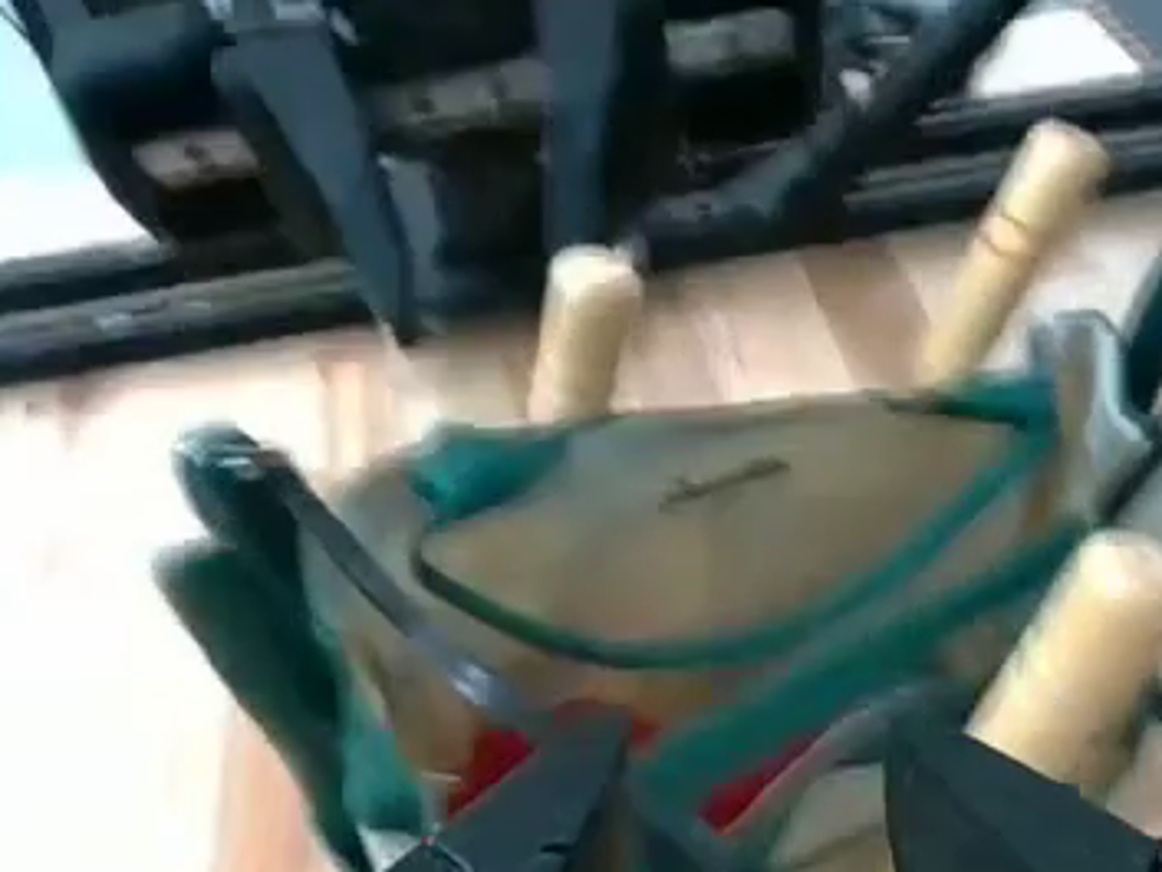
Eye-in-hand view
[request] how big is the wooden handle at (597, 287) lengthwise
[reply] It's 3.6 centimetres long.
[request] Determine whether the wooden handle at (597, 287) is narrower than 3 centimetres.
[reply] yes
